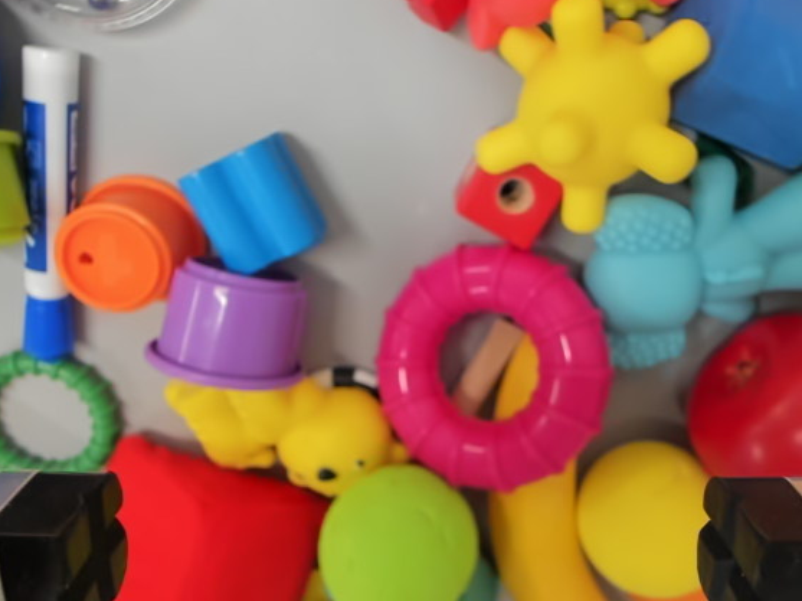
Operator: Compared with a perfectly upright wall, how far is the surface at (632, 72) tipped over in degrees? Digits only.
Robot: 65
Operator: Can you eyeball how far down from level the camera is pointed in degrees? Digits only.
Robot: 72
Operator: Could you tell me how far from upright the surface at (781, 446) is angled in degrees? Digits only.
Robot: 67
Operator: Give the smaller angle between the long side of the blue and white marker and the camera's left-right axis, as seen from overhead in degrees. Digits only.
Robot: 81
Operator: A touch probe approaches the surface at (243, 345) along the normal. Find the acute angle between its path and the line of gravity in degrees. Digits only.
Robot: 27
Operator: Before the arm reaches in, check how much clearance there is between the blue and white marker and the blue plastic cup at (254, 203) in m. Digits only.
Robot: 0.05
